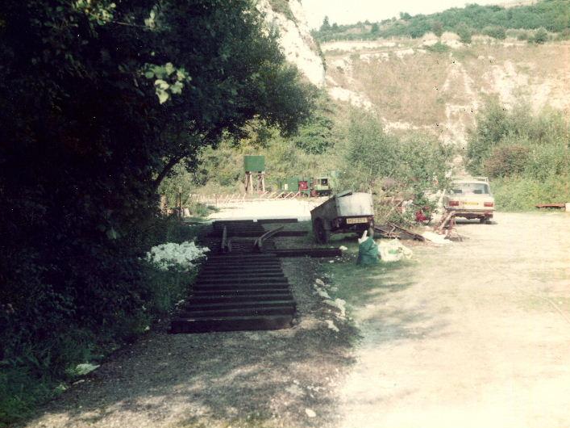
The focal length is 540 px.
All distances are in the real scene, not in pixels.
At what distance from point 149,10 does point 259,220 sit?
16563mm

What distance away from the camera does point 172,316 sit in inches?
346

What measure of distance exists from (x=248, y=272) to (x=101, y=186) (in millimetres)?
5299

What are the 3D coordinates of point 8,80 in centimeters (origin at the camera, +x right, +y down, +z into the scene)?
(-291, -140, 572)

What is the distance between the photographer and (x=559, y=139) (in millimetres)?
34167

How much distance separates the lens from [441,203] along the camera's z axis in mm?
25684

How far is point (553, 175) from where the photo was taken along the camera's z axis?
30.5 m

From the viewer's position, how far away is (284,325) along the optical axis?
7692 mm

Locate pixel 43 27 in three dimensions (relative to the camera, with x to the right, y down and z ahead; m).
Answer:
(-2.61, -2.01, 5.87)

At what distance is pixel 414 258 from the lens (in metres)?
13.9

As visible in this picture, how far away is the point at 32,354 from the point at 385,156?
738 inches

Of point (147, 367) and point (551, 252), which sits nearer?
point (147, 367)

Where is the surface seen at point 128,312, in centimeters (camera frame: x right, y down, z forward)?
(-236, 148, 817)

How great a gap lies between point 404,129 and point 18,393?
7776cm

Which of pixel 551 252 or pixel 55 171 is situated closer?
pixel 55 171

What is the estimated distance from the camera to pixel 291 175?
167ft

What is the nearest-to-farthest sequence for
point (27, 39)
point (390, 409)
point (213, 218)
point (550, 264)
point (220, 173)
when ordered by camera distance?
point (390, 409), point (27, 39), point (550, 264), point (213, 218), point (220, 173)

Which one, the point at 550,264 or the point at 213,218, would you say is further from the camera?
the point at 213,218

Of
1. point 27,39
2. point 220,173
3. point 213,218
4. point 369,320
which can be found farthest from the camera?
point 220,173

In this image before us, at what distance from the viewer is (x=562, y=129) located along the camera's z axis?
3555 centimetres

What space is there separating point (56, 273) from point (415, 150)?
14.1 metres

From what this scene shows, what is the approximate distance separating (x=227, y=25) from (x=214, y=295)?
16.0 feet

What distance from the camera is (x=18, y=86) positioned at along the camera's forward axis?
5.69 m
